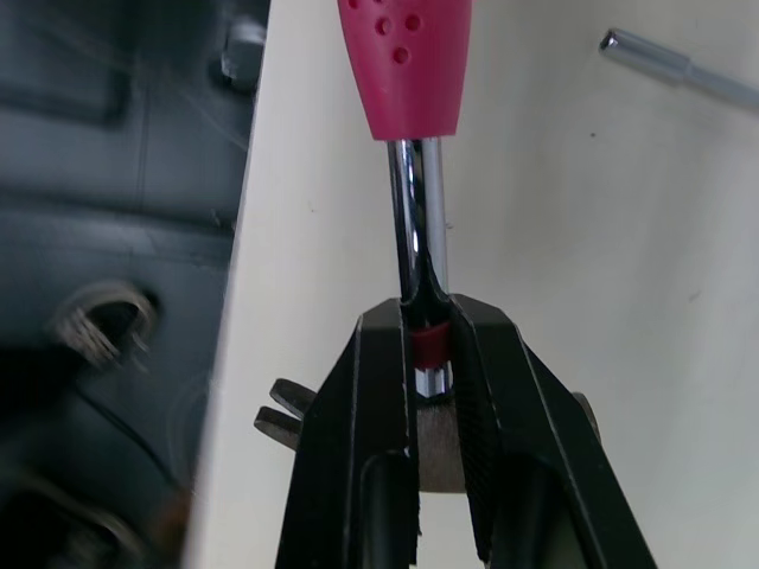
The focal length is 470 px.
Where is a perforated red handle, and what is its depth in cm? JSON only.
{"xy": [407, 44], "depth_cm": 8.0}
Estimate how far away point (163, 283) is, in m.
0.783
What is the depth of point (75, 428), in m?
0.803
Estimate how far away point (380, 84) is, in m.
0.084
